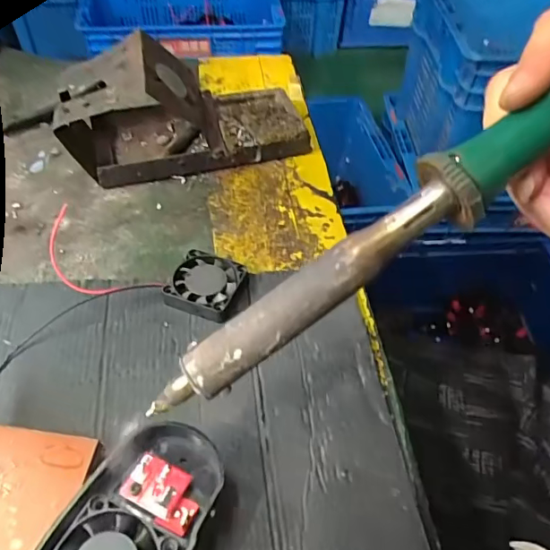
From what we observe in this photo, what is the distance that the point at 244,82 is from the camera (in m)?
0.471

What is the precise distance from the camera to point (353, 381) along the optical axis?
0.273 metres

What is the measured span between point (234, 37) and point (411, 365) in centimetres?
127.0

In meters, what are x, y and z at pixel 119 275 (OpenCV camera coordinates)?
(-0.097, 0.000, 0.319)

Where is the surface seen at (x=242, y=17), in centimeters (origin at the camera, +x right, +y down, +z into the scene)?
(-10.6, -83.6, 165.2)

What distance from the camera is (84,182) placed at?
0.374m

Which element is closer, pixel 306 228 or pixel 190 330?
pixel 190 330

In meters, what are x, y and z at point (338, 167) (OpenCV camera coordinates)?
(0.156, -0.265, 1.260)

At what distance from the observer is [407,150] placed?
3.611ft

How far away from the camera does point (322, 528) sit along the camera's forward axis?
8.93 inches

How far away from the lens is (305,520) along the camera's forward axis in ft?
0.749

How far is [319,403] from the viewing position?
0.873 feet

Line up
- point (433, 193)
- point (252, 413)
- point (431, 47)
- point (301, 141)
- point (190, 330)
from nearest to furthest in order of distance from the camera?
1. point (433, 193)
2. point (252, 413)
3. point (190, 330)
4. point (301, 141)
5. point (431, 47)

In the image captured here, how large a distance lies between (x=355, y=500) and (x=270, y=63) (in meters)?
0.397

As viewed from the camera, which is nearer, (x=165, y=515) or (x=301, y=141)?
(x=165, y=515)

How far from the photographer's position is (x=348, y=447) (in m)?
0.251

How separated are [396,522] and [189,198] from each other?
24.8 cm

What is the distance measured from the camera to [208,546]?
8.77 inches

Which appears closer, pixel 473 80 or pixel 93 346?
pixel 93 346

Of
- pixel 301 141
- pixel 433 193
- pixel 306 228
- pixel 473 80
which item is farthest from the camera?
pixel 473 80

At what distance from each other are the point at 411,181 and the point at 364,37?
3.650ft

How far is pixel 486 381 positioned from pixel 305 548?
25.4 cm

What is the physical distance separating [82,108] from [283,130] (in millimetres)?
143
